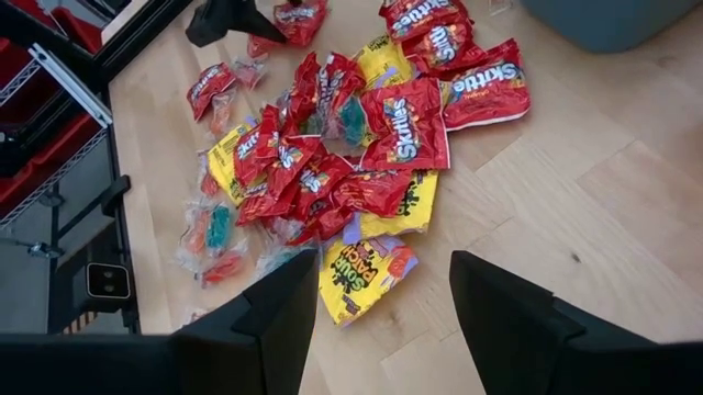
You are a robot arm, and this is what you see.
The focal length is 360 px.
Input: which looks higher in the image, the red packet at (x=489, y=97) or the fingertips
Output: the red packet at (x=489, y=97)
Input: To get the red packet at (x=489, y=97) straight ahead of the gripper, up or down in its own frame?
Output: up
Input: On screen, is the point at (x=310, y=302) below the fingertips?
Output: yes
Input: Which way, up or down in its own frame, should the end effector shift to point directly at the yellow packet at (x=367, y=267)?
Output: down
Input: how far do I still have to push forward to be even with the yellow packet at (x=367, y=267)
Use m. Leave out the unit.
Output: 0.146
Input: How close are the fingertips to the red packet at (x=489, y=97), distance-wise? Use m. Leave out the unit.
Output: 0.225
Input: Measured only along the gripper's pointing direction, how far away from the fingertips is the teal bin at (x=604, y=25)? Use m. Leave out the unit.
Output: 0.165
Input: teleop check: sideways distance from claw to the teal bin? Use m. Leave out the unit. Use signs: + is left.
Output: -0.156
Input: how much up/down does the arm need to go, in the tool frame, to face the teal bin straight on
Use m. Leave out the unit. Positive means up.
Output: 0.083
